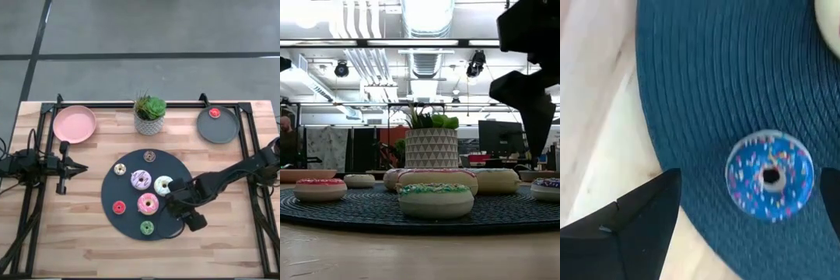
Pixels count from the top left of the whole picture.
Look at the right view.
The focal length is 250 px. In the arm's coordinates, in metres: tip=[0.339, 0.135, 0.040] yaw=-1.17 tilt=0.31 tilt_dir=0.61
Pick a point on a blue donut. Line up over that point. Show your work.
Blue donut: at (769, 175)
Spot straight below the gripper: (755, 170)
Error right in the picture ≈ 0.008 m
Error up in the picture ≈ -0.004 m
Picture right, in the arm's axes = (cos(yaw), sin(yaw)) = (cos(-1.17), sin(-1.17)) = (0.390, -0.921)
Picture up, in the arm's axes = (-sin(yaw), cos(yaw)) = (0.921, 0.390)
Move = error right × picture right + error up × picture up = 0.008 × (0.390, -0.921) + (-0.004) × (0.921, 0.390) = (-0.001, -0.009) m
Target = tip + move = (0.339, 0.135) + (-0.001, -0.009) = (0.338, 0.126) m
Length of the move = √((-0.001)² + (-0.009)²) = 0.009 m
Lined up to begin with (within 0.02 m)? 0.009 < 0.02, so yes
